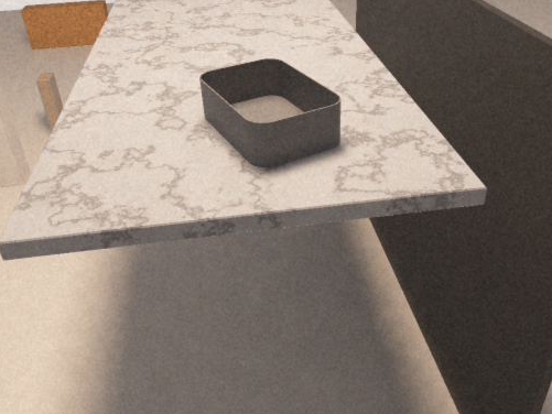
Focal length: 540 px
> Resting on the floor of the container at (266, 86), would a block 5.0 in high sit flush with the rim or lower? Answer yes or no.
no
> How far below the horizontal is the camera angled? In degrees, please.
roughly 35 degrees
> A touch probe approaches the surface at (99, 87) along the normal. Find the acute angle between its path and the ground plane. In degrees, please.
roughly 90 degrees
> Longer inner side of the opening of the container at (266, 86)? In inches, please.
roughly 9.3 in
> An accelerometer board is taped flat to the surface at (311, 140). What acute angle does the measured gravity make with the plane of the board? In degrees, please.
roughly 0 degrees
